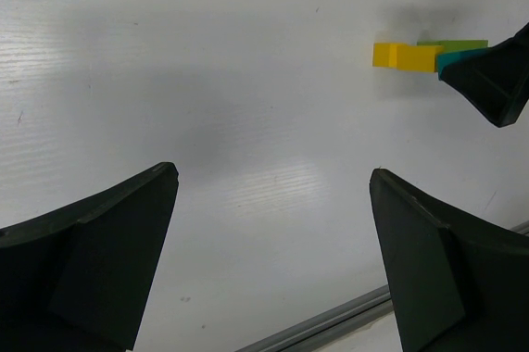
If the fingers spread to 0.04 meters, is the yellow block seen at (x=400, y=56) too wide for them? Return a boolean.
False
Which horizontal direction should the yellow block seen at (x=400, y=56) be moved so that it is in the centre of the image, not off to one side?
Left.
